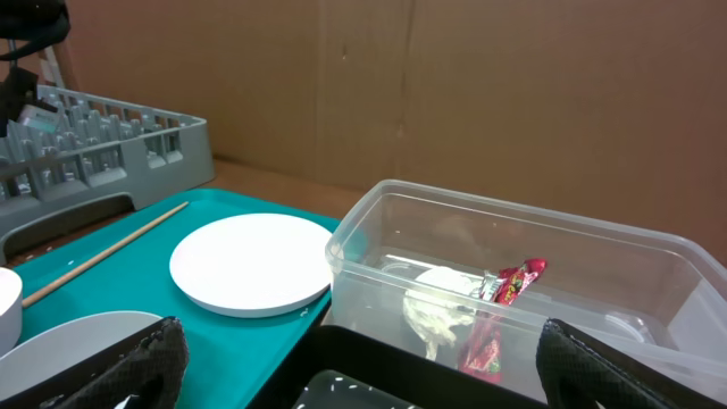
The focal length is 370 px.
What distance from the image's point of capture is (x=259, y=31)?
0.614 metres

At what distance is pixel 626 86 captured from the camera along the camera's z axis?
0.467 metres

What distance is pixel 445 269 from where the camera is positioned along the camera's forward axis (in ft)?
1.299

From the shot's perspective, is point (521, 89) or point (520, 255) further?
point (521, 89)

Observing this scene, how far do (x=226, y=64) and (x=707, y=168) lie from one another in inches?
29.25

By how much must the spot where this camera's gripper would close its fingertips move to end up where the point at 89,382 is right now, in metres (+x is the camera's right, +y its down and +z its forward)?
(-0.046, -0.004, -0.032)

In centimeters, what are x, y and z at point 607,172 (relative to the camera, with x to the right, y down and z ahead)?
(34.6, -4.3, 51.2)

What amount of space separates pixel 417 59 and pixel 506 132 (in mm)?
169

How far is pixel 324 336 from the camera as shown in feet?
0.960

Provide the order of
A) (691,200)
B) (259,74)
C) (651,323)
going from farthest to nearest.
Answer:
1. (259,74)
2. (691,200)
3. (651,323)

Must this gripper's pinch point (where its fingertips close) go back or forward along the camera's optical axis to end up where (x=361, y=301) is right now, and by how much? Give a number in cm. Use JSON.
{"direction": "forward", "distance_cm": 19.2}

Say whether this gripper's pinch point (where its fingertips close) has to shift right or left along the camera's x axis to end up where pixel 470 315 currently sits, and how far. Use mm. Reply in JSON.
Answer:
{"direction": "right", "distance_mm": 75}

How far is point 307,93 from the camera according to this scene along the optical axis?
2.059 ft

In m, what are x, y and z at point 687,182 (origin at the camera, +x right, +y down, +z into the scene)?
(0.433, -0.028, 0.483)

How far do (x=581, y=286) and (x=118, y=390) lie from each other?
43.4 centimetres

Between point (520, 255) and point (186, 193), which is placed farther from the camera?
point (186, 193)

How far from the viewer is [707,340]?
29.1 centimetres

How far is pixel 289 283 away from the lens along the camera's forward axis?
39.0cm

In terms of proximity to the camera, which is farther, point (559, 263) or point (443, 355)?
point (559, 263)

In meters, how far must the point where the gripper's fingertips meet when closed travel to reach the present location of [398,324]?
0.197

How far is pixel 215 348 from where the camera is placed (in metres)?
0.314

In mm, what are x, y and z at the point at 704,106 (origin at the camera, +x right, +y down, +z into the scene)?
(421, -118, 446)

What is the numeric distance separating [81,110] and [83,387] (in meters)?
0.827

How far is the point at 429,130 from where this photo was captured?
1.898 feet

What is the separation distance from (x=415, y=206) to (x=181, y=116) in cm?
46.4

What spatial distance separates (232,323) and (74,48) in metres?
0.796

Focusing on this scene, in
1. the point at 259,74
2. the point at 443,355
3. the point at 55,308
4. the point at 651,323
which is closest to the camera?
the point at 443,355
